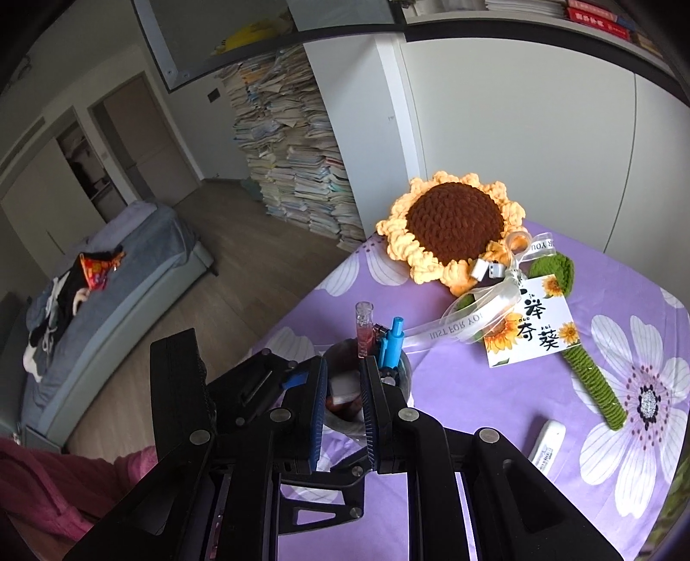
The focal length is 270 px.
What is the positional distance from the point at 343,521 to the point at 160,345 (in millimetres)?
139

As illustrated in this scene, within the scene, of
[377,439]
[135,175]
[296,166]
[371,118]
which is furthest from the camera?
[135,175]

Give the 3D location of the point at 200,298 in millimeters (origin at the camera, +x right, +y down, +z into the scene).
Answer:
(-790, 20, 1331)

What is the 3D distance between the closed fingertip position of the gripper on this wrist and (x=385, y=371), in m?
0.044

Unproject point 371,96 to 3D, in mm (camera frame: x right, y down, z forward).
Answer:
(68, -477, 509)

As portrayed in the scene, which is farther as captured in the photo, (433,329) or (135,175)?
(135,175)

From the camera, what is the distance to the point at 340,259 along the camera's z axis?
121.7cm

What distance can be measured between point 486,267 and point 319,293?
22.2 centimetres

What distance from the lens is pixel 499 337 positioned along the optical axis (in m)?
0.230

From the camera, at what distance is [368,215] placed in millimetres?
878

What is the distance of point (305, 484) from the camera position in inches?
5.15

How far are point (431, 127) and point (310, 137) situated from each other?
486mm

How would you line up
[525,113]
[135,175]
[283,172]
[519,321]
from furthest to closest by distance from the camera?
1. [135,175]
2. [283,172]
3. [525,113]
4. [519,321]

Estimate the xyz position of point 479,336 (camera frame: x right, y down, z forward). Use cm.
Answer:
(13.7, 4.1, 23.9)

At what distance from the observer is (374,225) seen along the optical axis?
34.98 inches

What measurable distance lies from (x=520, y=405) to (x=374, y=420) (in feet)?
0.706

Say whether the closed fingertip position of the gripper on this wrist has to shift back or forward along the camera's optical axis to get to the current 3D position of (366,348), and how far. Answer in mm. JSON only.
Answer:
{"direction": "forward", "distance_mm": 35}

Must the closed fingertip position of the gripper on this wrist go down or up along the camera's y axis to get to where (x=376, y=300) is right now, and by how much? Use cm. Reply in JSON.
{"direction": "up", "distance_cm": 3.0}

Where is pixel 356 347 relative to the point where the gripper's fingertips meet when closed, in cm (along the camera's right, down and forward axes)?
(0.8, 0.0, 5.6)

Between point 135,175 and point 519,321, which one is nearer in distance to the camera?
point 519,321

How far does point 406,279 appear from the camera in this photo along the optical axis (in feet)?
1.135

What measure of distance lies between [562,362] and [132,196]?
4050 millimetres

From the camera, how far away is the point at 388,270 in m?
0.366

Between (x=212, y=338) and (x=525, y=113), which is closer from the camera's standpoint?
(x=525, y=113)

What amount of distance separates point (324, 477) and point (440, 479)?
11.2 centimetres

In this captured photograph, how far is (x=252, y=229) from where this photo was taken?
5.436ft

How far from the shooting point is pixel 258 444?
64 mm
